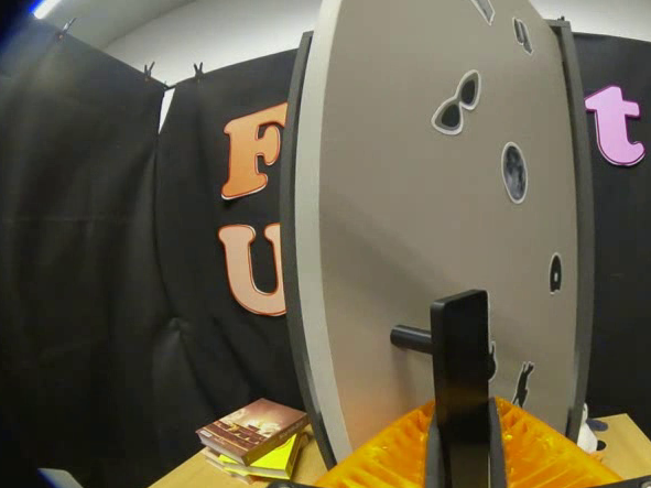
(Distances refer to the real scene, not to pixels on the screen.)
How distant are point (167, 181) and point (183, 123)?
0.228m

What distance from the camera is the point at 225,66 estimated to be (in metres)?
1.130

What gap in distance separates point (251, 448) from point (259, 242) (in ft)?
1.928

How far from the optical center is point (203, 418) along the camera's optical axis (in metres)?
1.024

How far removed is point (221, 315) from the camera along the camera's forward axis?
3.462ft

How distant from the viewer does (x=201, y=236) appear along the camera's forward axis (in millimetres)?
1084

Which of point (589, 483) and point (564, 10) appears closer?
point (589, 483)

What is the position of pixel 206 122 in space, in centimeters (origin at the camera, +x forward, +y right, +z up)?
(110.8, -43.5, 44.2)

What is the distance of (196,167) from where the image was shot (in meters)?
1.110

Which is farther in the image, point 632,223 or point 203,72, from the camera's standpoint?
point 203,72

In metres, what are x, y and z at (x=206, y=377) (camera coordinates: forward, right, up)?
(1.057, -0.425, -0.463)

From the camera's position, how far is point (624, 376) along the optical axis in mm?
673

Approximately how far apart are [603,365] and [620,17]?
138.0 cm

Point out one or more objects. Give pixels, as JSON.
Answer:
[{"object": "shoe cabinet door", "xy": [416, 205]}]

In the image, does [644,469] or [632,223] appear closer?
[644,469]

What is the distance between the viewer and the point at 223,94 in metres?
1.098

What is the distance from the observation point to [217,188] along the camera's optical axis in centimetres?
106.2

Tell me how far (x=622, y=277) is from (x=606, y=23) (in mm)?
1012
